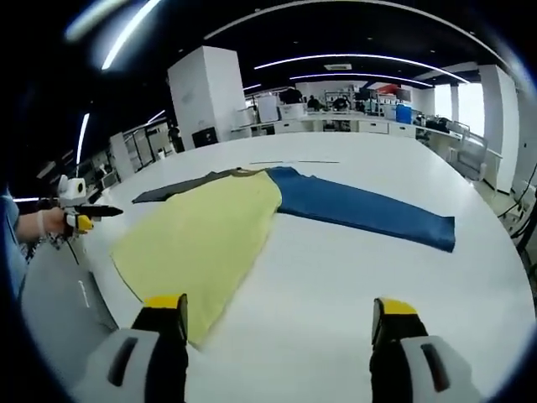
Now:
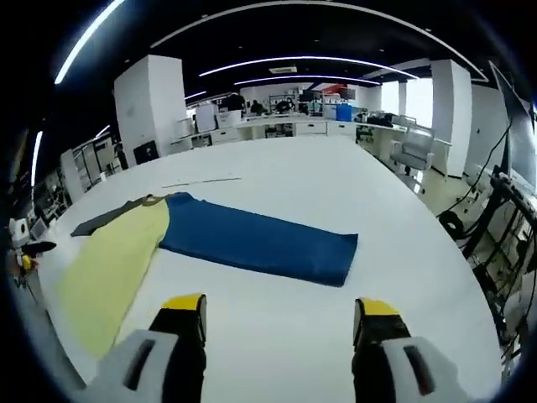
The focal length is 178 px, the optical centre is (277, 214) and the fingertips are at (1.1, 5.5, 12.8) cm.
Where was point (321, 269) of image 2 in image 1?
[437, 239]
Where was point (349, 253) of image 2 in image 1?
[450, 231]
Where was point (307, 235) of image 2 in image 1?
[417, 213]
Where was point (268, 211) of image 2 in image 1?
[377, 191]
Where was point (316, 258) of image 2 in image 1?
[431, 230]
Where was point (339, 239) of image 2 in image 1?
[441, 219]
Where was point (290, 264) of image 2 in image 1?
[414, 232]
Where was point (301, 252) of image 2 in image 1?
[419, 224]
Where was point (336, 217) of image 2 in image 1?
[426, 205]
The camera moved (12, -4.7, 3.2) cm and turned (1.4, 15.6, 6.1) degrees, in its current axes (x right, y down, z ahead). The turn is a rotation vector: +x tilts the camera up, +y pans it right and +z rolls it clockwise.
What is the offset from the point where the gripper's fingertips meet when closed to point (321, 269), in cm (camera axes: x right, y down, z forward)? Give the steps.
In image 1: (437, 239)
Lens distortion: too large to triangulate
Depth ≈ 19.1 cm
Right of the camera ≈ 5.1 cm
Down from the camera ≈ 6.3 cm
Offset = (right, down, depth) − fingertips = (5.1, 6.3, 19.1) − (1.1, 5.5, 12.8) = (4.0, 0.8, 6.3) cm
Between the fingers? no
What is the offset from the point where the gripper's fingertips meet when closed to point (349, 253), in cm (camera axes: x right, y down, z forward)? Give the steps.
In image 1: (450, 231)
Lens distortion: too large to triangulate
Depth ≈ 20.5 cm
Right of the camera ≈ 8.9 cm
Down from the camera ≈ 4.8 cm
Offset = (right, down, depth) − fingertips = (8.9, 4.8, 20.5) − (1.1, 5.5, 12.8) = (7.8, -0.7, 7.7) cm
Between the fingers? no
